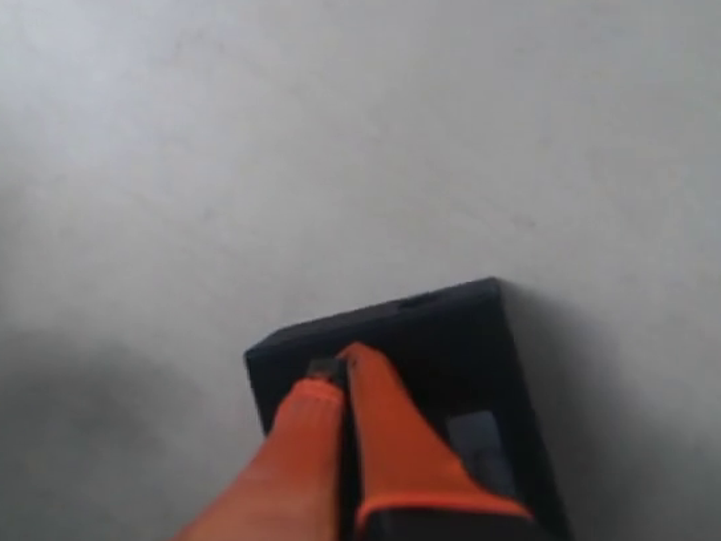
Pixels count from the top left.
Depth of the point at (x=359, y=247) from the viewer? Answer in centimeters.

15 cm

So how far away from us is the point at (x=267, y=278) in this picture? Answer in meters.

0.15 m

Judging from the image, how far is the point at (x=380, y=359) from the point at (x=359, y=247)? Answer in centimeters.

4 cm

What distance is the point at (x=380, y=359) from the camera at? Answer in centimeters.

12 cm

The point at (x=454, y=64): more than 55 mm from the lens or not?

Yes

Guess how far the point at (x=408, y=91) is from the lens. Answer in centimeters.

14 cm

